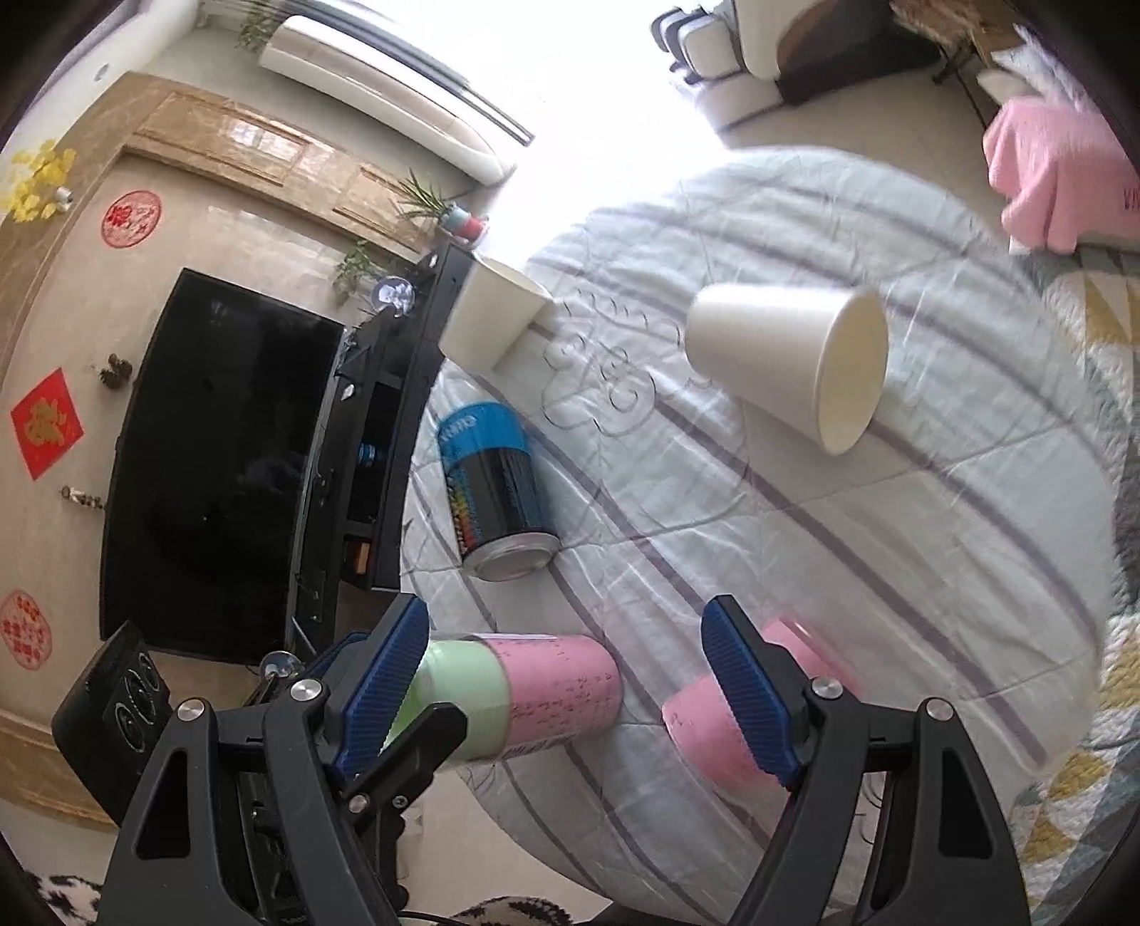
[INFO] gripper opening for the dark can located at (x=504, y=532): 58 millimeters
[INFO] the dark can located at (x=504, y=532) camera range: 256 millimeters
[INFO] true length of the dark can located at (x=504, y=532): 123 millimeters
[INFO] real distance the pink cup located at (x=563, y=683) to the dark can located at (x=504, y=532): 94 millimeters
